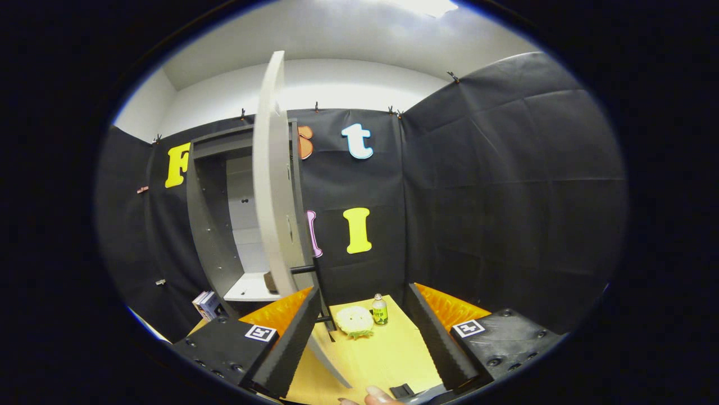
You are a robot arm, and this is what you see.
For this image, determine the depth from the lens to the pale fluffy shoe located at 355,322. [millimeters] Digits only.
587
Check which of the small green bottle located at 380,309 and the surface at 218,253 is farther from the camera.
small green bottle located at 380,309
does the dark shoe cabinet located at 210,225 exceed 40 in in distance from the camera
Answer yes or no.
no
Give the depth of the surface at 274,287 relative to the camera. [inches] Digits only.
19.7
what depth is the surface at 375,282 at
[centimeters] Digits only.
109.9
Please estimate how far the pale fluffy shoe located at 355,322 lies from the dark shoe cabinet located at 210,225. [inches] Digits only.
26.3
